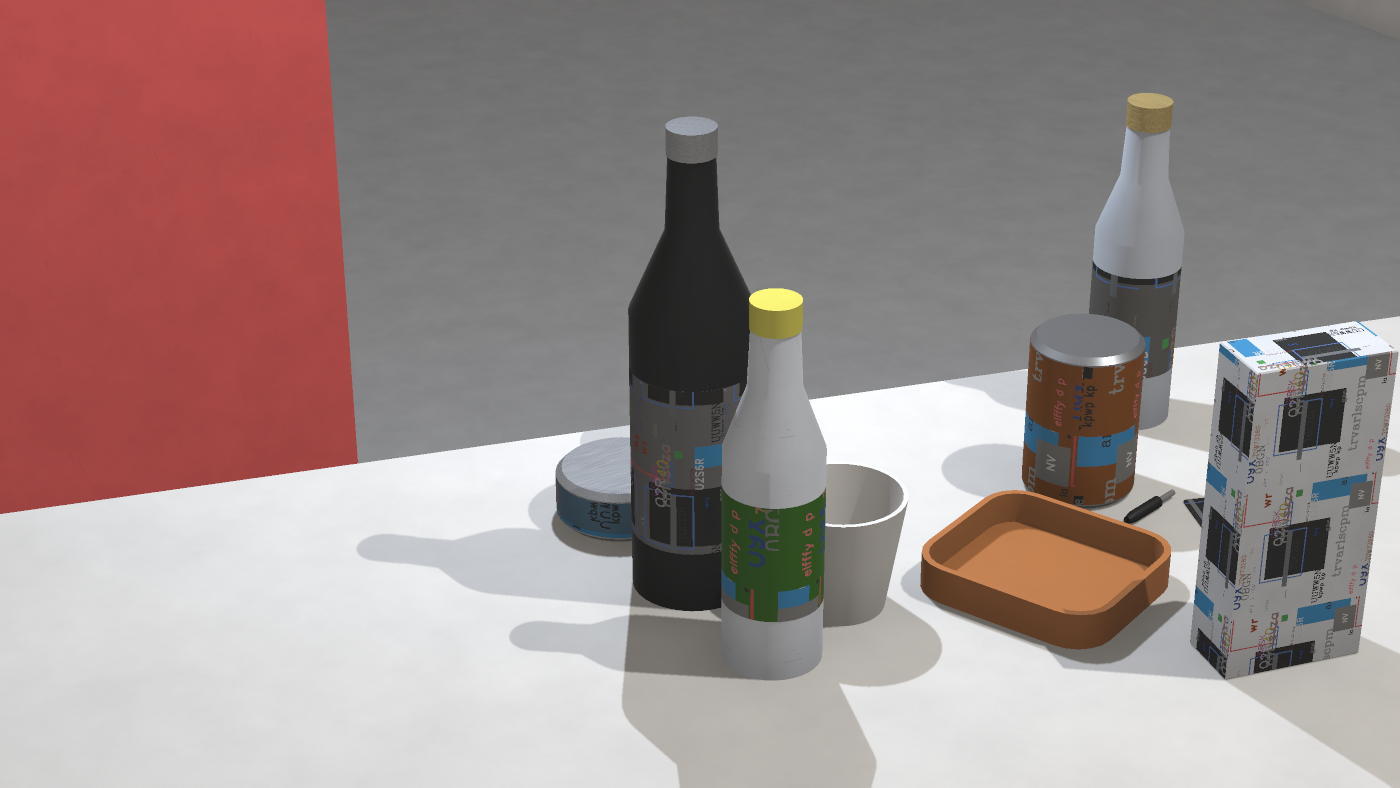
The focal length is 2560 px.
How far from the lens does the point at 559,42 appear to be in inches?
187.59

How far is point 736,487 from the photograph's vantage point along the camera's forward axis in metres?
1.445

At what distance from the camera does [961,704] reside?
4.824ft

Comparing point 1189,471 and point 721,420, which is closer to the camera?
point 721,420

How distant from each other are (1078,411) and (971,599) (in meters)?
0.162

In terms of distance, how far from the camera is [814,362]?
11.672ft

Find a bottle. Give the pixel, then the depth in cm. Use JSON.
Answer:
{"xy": [1143, 249], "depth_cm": 171.0}

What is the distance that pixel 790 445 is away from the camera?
1430 millimetres

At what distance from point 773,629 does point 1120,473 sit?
0.311 m

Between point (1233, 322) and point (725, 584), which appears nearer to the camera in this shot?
point (725, 584)

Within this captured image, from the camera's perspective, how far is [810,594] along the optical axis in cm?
147.7

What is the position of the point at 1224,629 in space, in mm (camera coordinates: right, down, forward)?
(304, 137, 1483)

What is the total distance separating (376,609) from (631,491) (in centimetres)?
17.2

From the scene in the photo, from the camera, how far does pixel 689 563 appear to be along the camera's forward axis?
1.546m

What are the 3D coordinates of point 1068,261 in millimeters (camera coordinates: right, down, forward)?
(557, -200, 3864)

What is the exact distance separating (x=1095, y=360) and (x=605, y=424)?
71.26 inches

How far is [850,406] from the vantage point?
71.07 inches

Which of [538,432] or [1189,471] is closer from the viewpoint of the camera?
[1189,471]
